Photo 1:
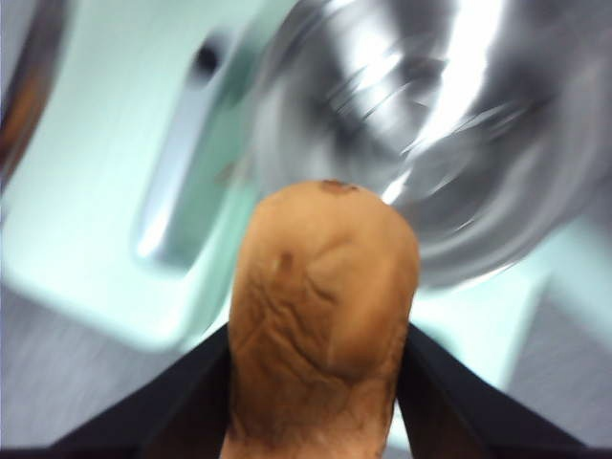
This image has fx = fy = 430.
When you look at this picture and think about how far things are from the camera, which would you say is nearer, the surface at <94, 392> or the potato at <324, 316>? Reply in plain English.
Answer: I'd say the potato at <324, 316>.
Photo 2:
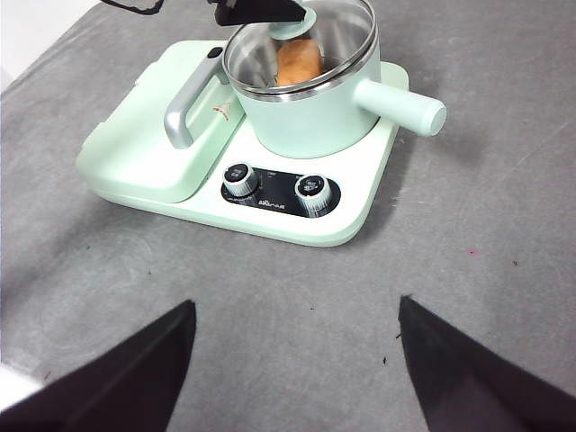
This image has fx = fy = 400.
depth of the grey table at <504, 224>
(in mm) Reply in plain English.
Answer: Its depth is about 394 millimeters.
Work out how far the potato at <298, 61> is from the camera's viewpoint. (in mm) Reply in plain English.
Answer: Approximately 401 millimeters.
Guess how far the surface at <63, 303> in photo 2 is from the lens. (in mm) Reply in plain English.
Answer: 476 millimeters, roughly.
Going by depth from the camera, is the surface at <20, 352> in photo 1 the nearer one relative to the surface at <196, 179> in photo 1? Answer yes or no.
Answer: No.
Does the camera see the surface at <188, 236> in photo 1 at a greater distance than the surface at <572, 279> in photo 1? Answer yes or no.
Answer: No.
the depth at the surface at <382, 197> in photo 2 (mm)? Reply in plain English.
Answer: 449 millimeters.
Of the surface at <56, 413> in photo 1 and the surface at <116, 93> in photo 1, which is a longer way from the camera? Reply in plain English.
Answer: The surface at <56, 413> in photo 1, it's more distant.
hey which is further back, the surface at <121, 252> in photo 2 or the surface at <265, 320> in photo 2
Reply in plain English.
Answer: The surface at <121, 252> in photo 2, it's more distant.
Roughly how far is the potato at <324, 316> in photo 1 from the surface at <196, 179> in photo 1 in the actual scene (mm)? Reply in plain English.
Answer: 178 millimeters
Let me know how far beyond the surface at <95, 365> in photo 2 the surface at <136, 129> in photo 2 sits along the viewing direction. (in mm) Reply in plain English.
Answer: About 400 millimeters.
